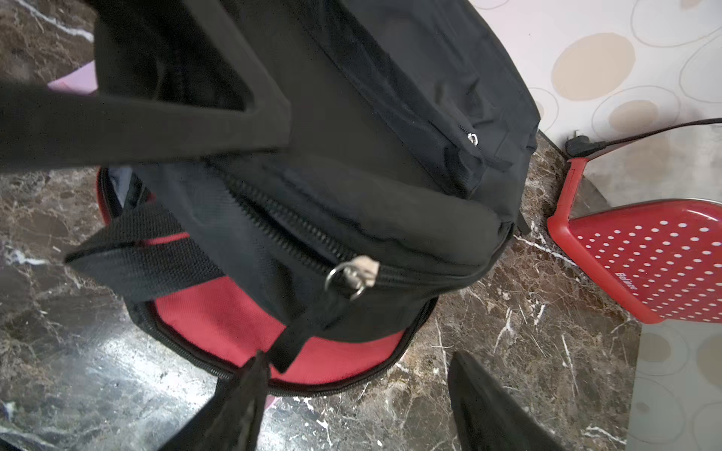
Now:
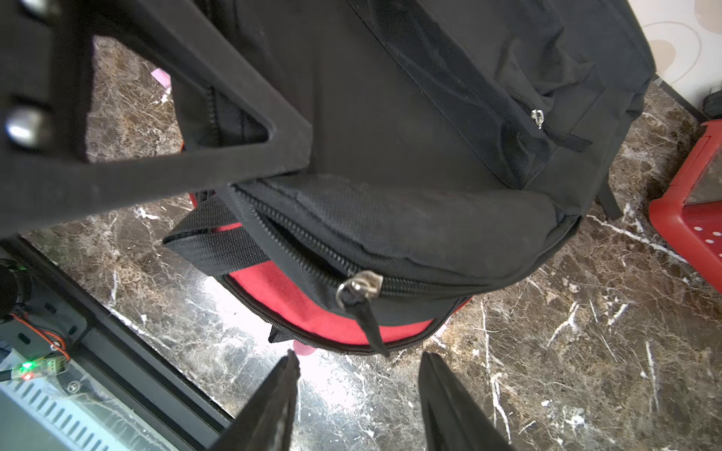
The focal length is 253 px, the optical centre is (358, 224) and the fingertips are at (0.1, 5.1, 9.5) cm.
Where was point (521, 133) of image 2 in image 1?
[462, 152]
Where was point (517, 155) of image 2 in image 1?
[459, 171]
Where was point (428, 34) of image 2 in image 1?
[378, 65]
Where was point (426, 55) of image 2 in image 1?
[377, 82]
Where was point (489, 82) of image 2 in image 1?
[433, 107]
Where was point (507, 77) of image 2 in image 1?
[445, 107]
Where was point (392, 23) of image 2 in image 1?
[345, 51]
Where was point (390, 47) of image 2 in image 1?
[345, 71]
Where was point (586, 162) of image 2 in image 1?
[509, 180]
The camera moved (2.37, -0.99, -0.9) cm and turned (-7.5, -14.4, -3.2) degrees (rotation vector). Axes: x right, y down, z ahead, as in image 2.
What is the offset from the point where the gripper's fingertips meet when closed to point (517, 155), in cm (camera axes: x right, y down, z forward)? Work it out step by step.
Same point in image 1: (459, 171)
Lens distortion: small
With the camera's turn undone = (459, 171) rotated by (7.5, 14.4, 3.2) degrees = (554, 133)
Disparity in x = 554 - 517 = 37 px
Pixels from centre = 554 - 358 = 196 px
Depth = (focal length * move right - pixels from centre * move ahead) / disparity = (253 * 2.37 - 196 * (-0.9)) / 37 = (599.61 - (-176.4)) / 37 = 776.01 / 37 = 21.0 cm
Right of the camera ≈ 13.2 cm
Down from the camera ≈ -5.4 cm
Offset = (right, down, depth) - fingertips = (13.2, -5.4, 21.0) - (0.1, 5.1, 9.5) = (13.1, -10.5, 11.5) cm
Between the fingers? no
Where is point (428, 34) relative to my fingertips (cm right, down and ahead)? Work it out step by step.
Same point in image 1: (378, 65)
Lens distortion: small
With the camera's turn undone = (378, 65) rotated by (7.5, 14.4, 3.2) degrees = (462, 6)
Disparity in x = 462 - 428 = 34 px
Pixels from centre = 462 - 358 = 104 px
Depth = (focal length * move right - pixels from centre * move ahead) / disparity = (253 * 2.37 - 104 * (-0.9)) / 34 = (599.61 - (-93.6)) / 34 = 693.21 / 34 = 20.4 cm
Right of the camera ≈ 5.6 cm
Down from the camera ≈ -14.3 cm
Offset = (right, down, depth) - fingertips = (5.6, -14.3, 20.4) - (0.1, 5.1, 9.5) = (5.5, -19.4, 10.9) cm
Between the fingers? no
